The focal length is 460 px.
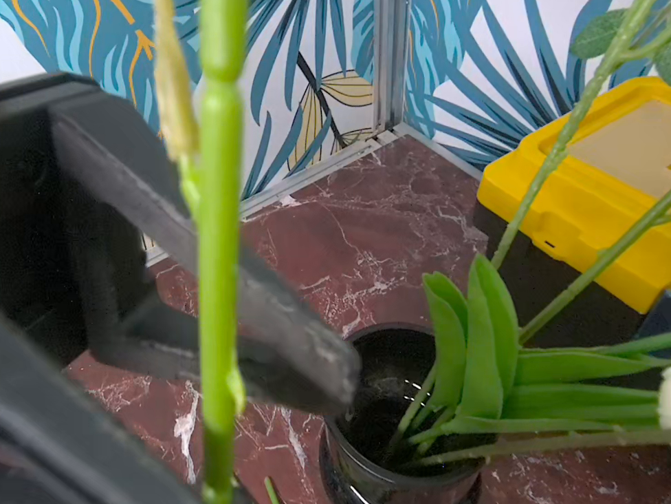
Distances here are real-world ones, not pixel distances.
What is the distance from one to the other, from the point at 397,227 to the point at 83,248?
0.533 m

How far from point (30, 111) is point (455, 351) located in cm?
22.1

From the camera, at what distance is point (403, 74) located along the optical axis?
0.745 metres

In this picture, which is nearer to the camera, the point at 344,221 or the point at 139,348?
the point at 139,348

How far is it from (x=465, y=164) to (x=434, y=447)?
468mm

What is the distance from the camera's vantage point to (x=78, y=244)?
104mm

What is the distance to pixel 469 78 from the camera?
0.659 m

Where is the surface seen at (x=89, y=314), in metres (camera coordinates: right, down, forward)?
(-0.067, 0.016, 0.115)

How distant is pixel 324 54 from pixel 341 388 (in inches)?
25.90

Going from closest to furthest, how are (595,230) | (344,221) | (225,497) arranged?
(225,497) → (595,230) → (344,221)

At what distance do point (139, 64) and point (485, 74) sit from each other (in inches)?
16.68

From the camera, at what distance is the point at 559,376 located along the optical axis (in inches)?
9.51

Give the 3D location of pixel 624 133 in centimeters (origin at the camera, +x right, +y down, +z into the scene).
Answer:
(20.9, -8.5, 42.4)

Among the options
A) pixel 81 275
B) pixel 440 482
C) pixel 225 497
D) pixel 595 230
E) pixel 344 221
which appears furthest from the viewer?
pixel 344 221

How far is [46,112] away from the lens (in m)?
0.089

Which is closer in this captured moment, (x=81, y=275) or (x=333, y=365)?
(x=333, y=365)

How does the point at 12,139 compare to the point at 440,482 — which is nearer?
the point at 12,139

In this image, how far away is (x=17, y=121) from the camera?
8.3 cm

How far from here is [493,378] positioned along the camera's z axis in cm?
23.2

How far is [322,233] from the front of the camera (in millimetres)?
622

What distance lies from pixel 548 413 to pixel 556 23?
1.414 feet

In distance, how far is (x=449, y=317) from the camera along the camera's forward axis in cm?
24.0

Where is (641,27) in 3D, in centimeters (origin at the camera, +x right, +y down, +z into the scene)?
(12.7, -9.2, 24.5)
